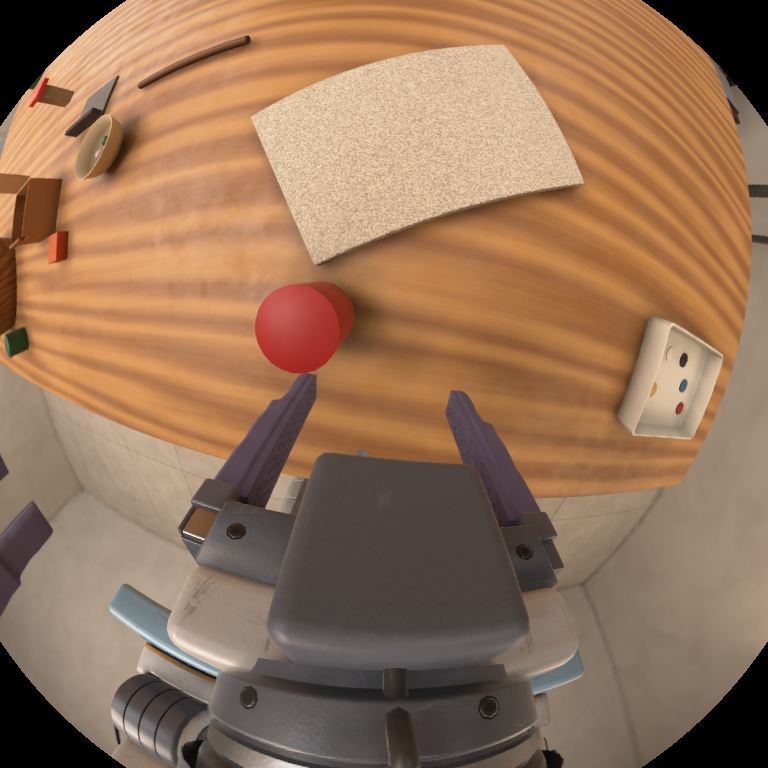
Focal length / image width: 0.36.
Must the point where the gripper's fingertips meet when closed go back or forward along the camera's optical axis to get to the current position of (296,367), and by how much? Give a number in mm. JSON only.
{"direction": "forward", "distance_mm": 42}

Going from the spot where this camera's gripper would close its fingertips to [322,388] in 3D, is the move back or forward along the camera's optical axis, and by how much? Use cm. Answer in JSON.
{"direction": "forward", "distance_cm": 13.8}

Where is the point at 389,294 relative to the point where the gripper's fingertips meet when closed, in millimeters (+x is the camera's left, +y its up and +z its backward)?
(-6, 94, -96)

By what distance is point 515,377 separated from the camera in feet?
0.955

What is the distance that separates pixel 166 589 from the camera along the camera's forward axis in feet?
4.602

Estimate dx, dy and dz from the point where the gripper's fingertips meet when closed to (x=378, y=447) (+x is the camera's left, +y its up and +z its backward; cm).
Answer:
(0.6, -7.1, -16.5)

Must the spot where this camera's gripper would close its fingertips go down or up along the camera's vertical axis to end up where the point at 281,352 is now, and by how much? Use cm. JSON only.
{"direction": "up", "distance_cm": 3.1}

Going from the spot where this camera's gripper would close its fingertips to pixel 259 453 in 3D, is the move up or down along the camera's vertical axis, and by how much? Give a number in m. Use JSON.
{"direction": "down", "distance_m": 0.018}

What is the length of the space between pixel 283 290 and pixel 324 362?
63 millimetres

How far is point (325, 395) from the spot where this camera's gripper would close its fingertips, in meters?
0.156

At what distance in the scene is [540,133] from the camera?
0.168 m

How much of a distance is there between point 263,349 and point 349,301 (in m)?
0.095

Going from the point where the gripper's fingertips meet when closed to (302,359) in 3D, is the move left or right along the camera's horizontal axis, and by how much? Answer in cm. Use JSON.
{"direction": "left", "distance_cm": 6.1}

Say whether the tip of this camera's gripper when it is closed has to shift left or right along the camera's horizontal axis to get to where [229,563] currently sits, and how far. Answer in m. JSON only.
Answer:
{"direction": "left", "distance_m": 0.031}

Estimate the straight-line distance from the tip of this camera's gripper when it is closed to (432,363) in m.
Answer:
0.135

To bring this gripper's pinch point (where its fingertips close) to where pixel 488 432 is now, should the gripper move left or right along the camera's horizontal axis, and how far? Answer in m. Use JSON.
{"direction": "right", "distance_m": 0.050}

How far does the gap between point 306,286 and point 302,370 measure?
0.065 metres

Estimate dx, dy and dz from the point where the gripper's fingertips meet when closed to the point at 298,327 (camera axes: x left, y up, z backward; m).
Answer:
(0.062, 0.048, -0.027)

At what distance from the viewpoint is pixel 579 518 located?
143.3 centimetres

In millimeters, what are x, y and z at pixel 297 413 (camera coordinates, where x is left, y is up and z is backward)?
(41, -14, -127)
